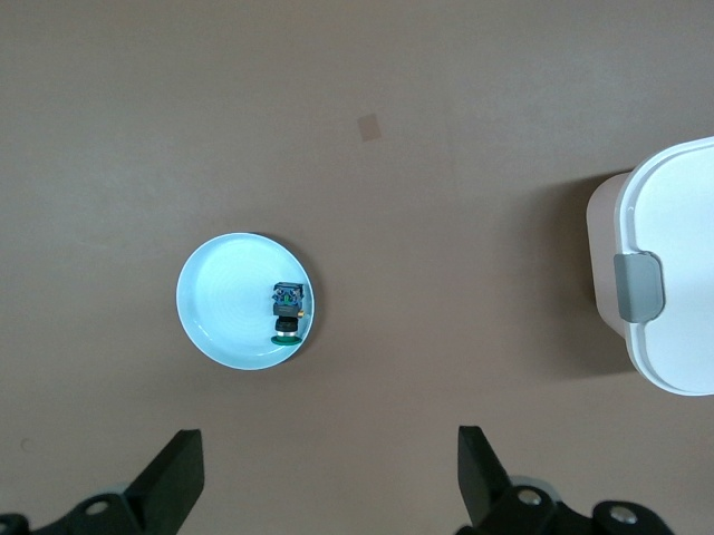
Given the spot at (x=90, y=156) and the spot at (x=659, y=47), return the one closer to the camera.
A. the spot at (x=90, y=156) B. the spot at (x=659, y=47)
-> B. the spot at (x=659, y=47)
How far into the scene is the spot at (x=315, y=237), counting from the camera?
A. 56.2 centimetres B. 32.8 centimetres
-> A. 56.2 centimetres
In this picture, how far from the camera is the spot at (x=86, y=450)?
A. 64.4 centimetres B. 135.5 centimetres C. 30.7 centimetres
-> A. 64.4 centimetres
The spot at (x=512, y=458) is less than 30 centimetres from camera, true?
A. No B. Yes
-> A. No
